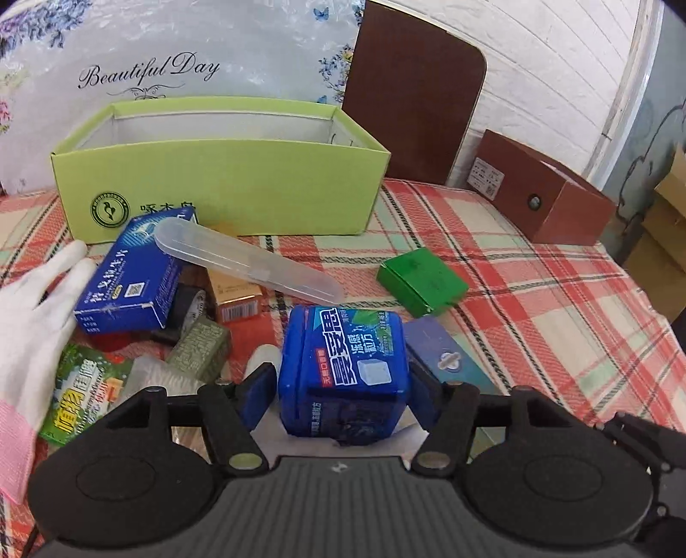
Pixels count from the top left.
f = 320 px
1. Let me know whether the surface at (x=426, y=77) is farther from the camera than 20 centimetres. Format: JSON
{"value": true}
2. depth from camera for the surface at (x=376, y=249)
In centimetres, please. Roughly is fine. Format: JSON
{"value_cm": 30}
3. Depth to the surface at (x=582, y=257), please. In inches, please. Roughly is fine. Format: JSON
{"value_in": 18}
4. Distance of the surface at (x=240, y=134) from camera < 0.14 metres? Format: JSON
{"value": false}
